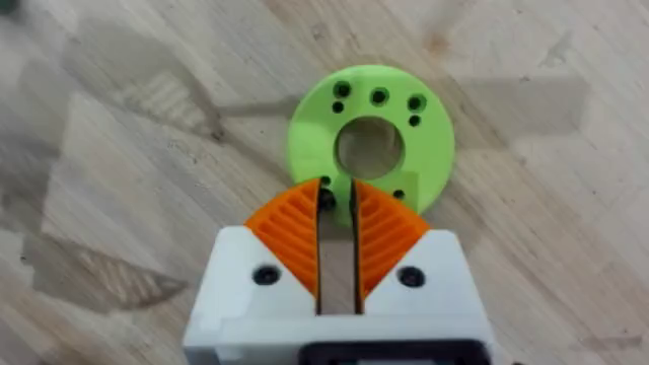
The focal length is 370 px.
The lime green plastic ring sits 16.2 centimetres from the camera.
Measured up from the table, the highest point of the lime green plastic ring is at 4.9 centimetres.
